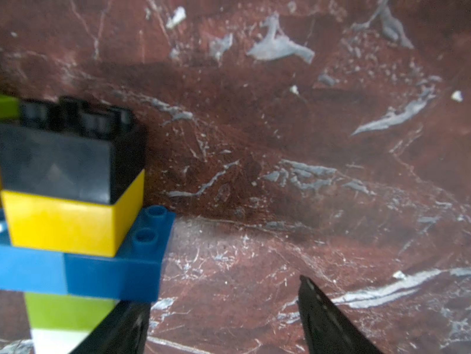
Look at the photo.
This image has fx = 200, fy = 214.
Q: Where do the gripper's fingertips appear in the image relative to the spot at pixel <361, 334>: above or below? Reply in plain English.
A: The gripper's fingertips appear above the spot at pixel <361, 334> in the image.
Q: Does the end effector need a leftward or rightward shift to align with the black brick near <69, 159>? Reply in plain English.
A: Left, as far as I can tell.
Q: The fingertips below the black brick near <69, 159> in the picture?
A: Yes.
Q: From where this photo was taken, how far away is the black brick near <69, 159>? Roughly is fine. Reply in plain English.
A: That's 0.06 metres.
